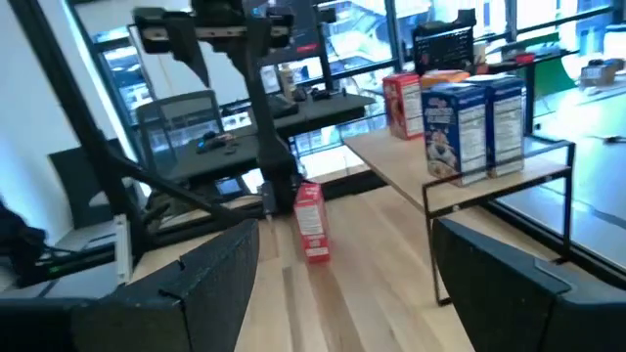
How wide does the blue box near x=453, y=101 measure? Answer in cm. ~7.6 cm
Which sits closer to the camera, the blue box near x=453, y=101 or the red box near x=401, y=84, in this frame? the blue box
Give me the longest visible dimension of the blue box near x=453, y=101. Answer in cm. ~11.2 cm
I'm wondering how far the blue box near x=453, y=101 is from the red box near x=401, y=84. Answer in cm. ~23.4 cm
